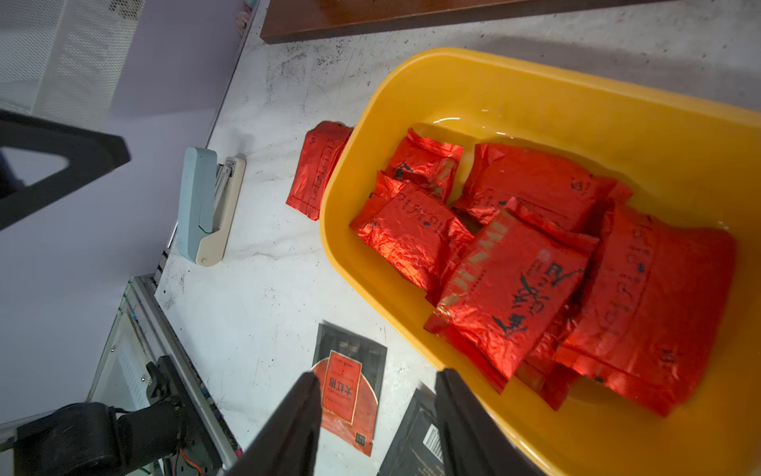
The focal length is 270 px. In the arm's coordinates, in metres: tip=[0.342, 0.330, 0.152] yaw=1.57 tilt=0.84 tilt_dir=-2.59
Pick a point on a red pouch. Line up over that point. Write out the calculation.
Red pouch: at (326, 139)
Where the gripper would land: (439, 351)
Gap right in the image: about -0.132 m
Gap up in the image: about 0.187 m
Image right, in the arm's axes = (cos(yaw), sin(yaw)) = (cos(1.57), sin(1.57)) = (0.001, 1.000)
Image up, in the arm's axes = (-sin(yaw), cos(yaw)) = (-1.000, 0.001)
Move = gap right * image right + gap up * image up = -0.132 * (0.001, 1.000) + 0.187 * (-1.000, 0.001) = (-0.187, -0.132) m
Target = tip + move = (0.342, 0.330) + (-0.187, -0.132) = (0.155, 0.198) m
Distance to move = sqrt((-0.187)^2 + (-0.132)^2) = 0.229 m
Lined up before the move (within 0.02 m)? 0.229 >= 0.02, so no
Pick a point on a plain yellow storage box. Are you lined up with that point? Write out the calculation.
Plain yellow storage box: at (680, 146)
Where the gripper would land: (439, 351)
Gap right in the image: about 0.119 m
Gap up in the image: about 0.096 m
Image right, in the arm's axes = (cos(yaw), sin(yaw)) = (cos(1.57), sin(1.57)) = (0.001, 1.000)
Image up, in the arm's axes = (-sin(yaw), cos(yaw)) = (-1.000, 0.001)
Move = gap right * image right + gap up * image up = 0.119 * (0.001, 1.000) + 0.096 * (-1.000, 0.001) = (-0.096, 0.119) m
Target = tip + move = (0.342, 0.330) + (-0.096, 0.119) = (0.246, 0.449) m
Distance to move = sqrt((-0.096)^2 + 0.119^2) = 0.153 m
Lined up (within 0.02 m)? 0.153 >= 0.02, so no
